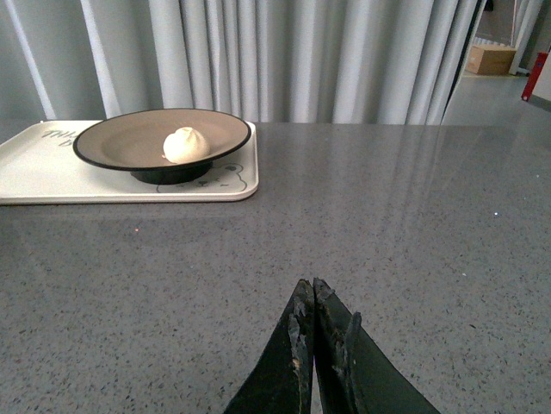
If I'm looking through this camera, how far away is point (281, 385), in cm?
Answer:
6
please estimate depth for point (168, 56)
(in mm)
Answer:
585
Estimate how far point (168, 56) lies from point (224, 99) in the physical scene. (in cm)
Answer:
12
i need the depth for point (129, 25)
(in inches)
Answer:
23
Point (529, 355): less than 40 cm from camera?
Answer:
Yep
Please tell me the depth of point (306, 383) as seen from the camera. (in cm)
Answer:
6
